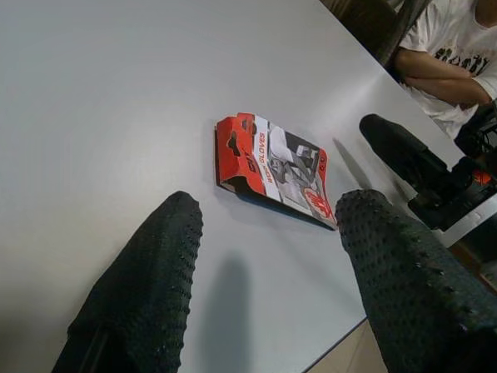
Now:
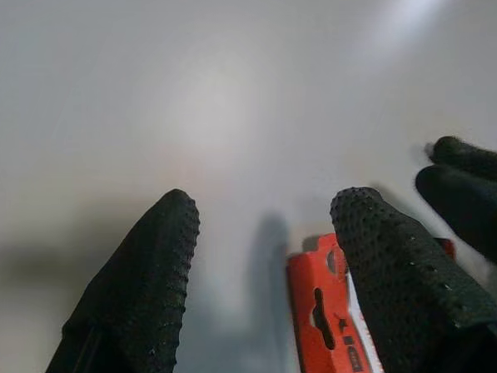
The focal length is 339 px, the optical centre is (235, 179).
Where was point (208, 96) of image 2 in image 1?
[213, 52]
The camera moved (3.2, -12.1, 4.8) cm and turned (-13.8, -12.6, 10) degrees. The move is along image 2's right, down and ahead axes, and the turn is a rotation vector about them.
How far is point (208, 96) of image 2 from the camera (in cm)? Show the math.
Same point in image 1: (213, 52)
Lens distortion: small
Corrected for the turn = (213, 52) rotated by (13.8, 12.6, -10) degrees = (257, -53)
Parallax in y = -53 - 96 = -149 px
Pixels from centre = -53 - 179 = -232 px
Depth = (focal length * move down - pixels from centre * move ahead) / parallax = (339 * (-12.1) - (-232) * 4.8) / (-149) = (-4101.9 - (-1113.6)) / (-149) = -2988.3 / (-149) = 20.1 cm
